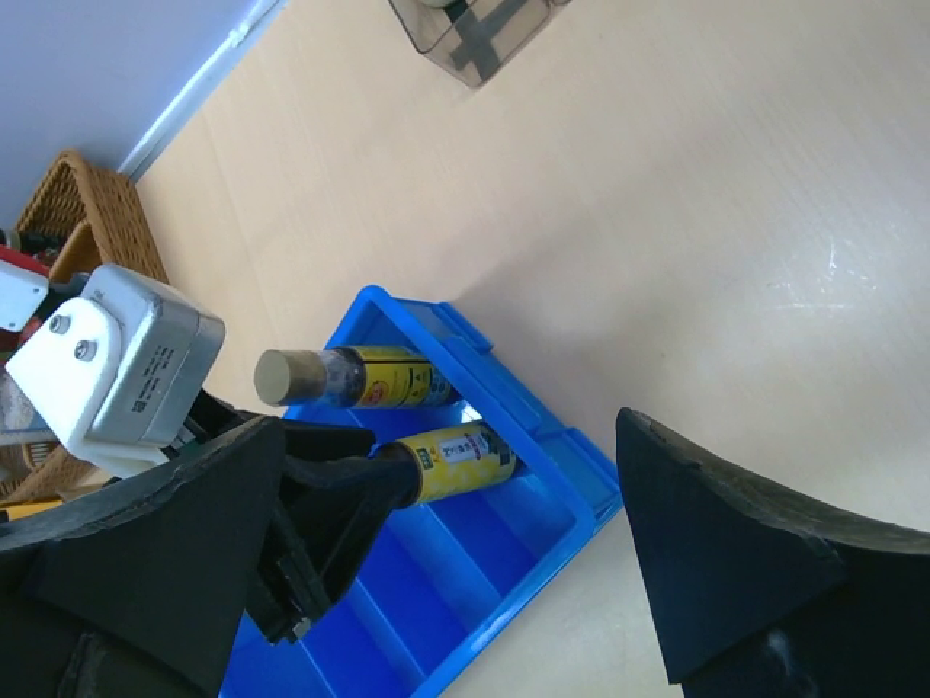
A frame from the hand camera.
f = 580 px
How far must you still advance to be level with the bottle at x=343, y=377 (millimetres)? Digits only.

111

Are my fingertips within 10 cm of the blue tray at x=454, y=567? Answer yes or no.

No.

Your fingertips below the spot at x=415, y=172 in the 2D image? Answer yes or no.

Yes.

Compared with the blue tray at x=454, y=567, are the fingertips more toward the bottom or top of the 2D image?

Top.

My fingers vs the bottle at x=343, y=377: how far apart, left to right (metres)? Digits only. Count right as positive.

-0.062

